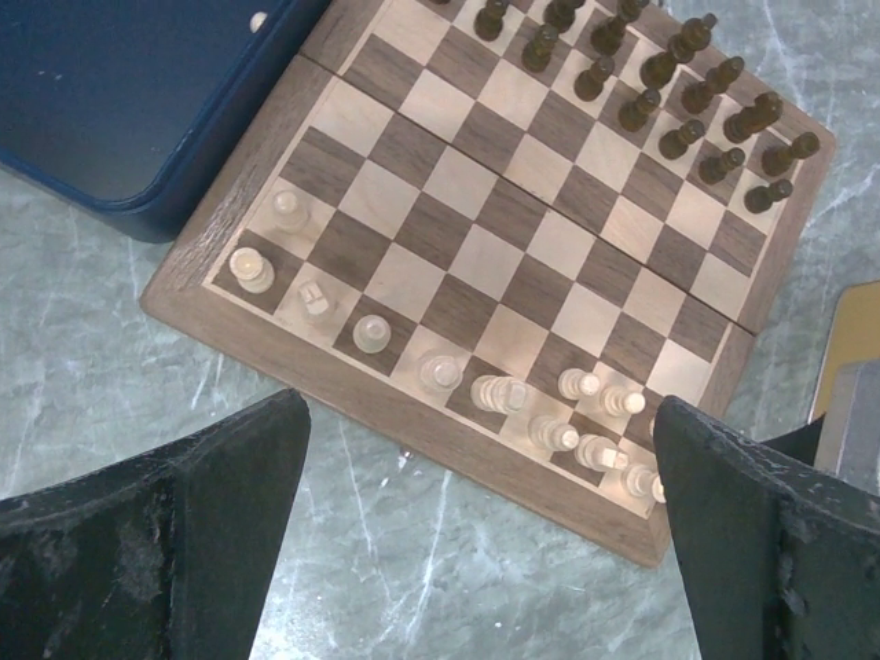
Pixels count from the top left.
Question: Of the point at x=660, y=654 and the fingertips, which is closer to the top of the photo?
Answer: the fingertips

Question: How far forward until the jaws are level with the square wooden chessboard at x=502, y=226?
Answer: 156 millimetres

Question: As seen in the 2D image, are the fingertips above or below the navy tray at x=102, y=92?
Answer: below

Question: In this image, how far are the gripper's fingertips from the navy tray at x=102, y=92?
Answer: 269 millimetres

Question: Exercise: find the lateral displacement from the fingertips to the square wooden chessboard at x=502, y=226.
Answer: right by 4 millimetres

